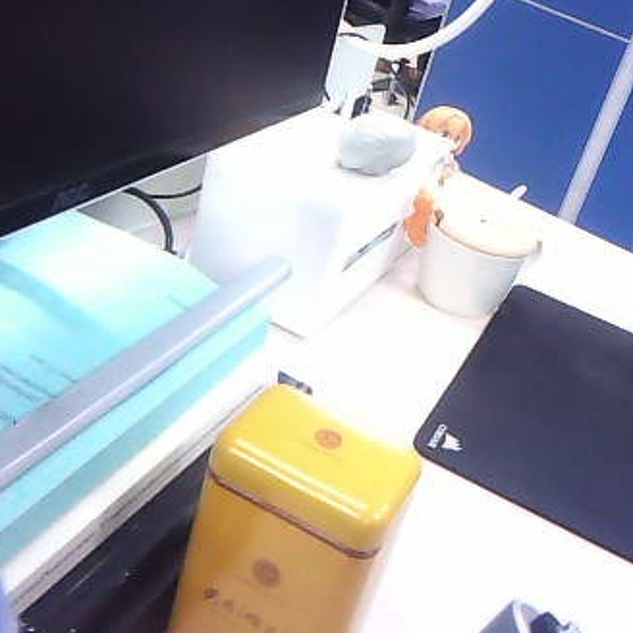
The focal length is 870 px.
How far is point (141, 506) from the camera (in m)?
0.44
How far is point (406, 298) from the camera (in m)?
0.79
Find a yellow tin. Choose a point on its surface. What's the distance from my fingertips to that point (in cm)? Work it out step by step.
Where the fingertips would meet: pixel (334, 579), depth ≈ 9.5 cm
Yellow tin: pixel (292, 545), depth ≈ 37.4 cm
Forward = object depth - fingertip depth = 37.4 - 9.5 = 27.9 cm
Right of the fingertips ≈ -4.5 cm
Down from the fingertips ≈ 9.7 cm
Total distance = √(forward² + right² + down²) = √(27.9² + (-4.5)² + 9.7²) = 29.9 cm
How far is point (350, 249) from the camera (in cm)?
69.2
